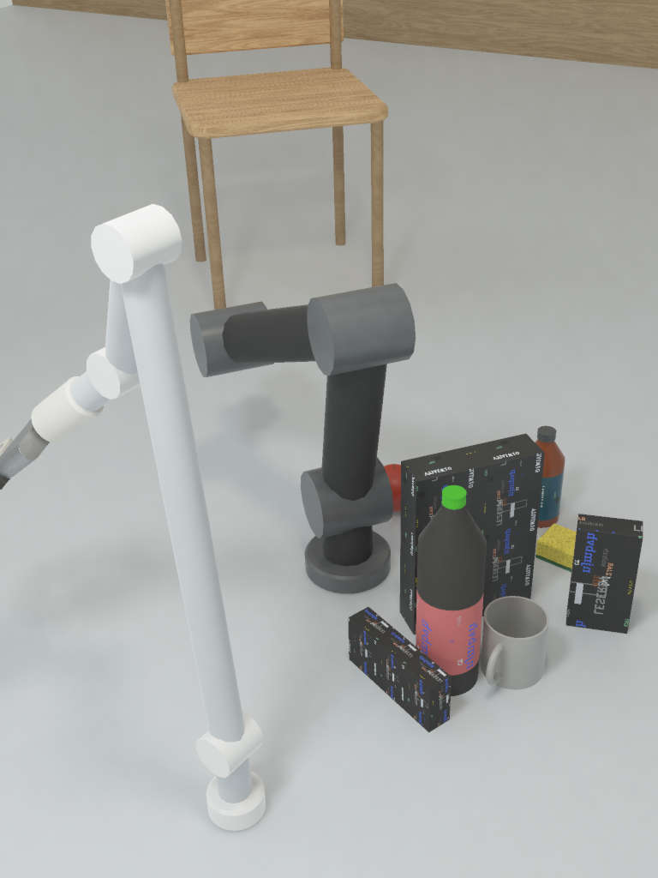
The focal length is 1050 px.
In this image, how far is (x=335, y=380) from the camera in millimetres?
1402

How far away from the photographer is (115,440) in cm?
201.7

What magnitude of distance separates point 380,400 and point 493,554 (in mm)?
282

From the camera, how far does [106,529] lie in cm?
177.6

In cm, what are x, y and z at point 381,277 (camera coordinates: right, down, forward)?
(12.5, -38.2, 247.4)

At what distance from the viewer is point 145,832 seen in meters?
1.26

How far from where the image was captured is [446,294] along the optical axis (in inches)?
99.88

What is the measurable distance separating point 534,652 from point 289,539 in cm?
49.0

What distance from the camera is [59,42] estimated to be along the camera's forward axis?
5174 mm

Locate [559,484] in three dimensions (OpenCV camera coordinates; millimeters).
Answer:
(376, 75, 1708)

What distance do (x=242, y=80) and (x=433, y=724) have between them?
171.4 centimetres

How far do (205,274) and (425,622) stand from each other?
1.53m

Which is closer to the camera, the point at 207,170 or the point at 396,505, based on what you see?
the point at 396,505

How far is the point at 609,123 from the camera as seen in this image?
3.72 meters

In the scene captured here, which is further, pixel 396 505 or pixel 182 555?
pixel 396 505

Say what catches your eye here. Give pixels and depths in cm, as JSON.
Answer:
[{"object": "bottle", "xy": [451, 590], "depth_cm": 133.1}, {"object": "box", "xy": [604, 573], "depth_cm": 147.6}]

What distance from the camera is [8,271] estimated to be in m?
2.74

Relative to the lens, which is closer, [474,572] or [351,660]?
[474,572]
